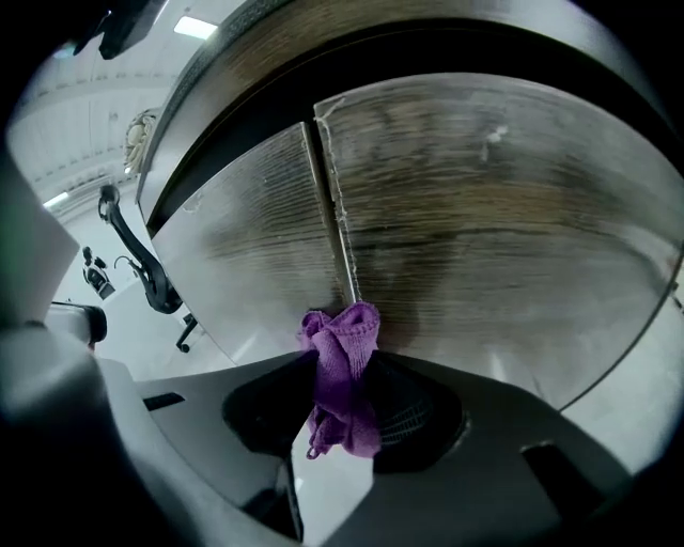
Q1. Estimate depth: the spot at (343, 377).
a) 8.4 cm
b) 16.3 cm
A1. a) 8.4 cm

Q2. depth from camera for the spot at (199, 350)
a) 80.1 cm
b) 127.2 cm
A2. a) 80.1 cm

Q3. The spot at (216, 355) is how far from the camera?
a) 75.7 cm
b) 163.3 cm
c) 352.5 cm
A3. a) 75.7 cm

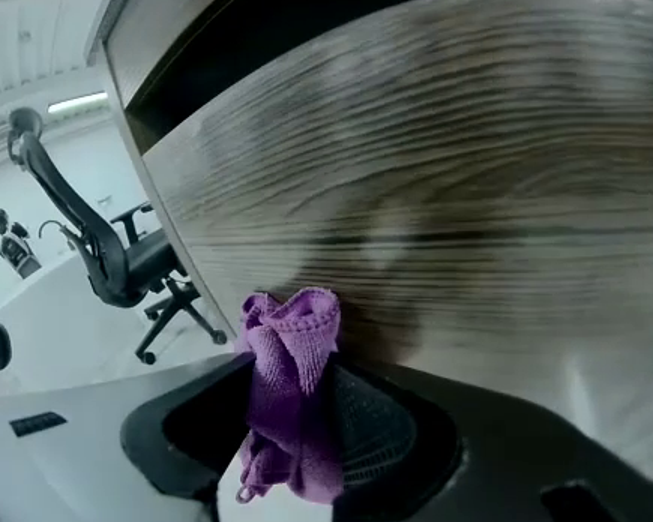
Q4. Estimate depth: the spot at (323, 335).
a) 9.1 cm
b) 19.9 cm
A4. a) 9.1 cm

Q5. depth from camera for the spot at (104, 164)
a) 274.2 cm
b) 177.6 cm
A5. a) 274.2 cm

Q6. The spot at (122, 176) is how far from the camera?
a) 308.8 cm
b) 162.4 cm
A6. a) 308.8 cm

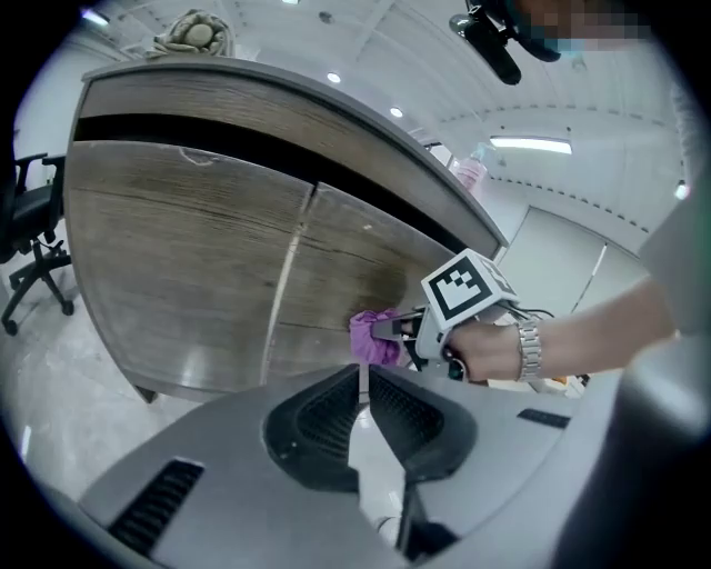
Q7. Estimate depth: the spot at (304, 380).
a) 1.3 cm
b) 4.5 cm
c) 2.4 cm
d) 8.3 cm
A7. d) 8.3 cm

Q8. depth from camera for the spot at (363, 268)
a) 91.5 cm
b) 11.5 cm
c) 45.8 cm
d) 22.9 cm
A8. d) 22.9 cm

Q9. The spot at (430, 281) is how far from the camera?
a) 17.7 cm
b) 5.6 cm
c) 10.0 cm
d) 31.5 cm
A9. a) 17.7 cm

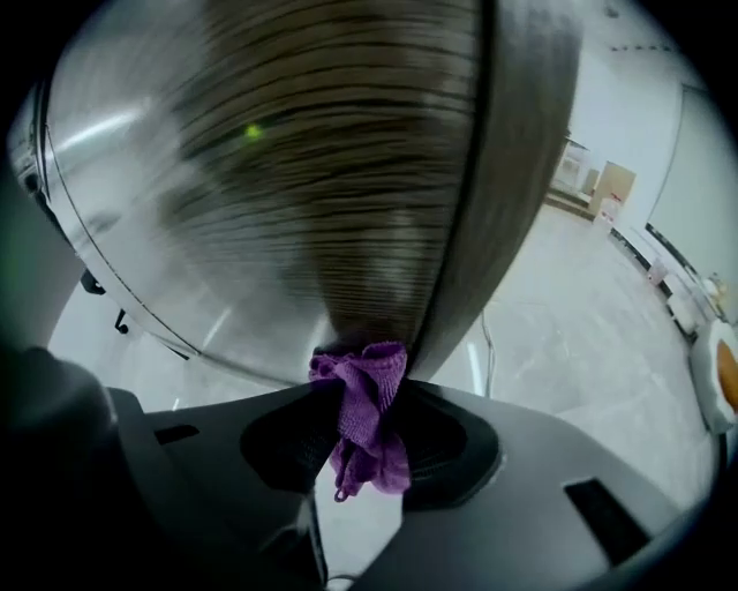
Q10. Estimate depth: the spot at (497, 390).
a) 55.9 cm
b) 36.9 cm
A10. b) 36.9 cm

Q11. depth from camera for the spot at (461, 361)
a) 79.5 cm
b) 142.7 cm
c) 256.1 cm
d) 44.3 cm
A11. d) 44.3 cm

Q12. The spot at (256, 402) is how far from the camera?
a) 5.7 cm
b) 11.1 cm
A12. a) 5.7 cm

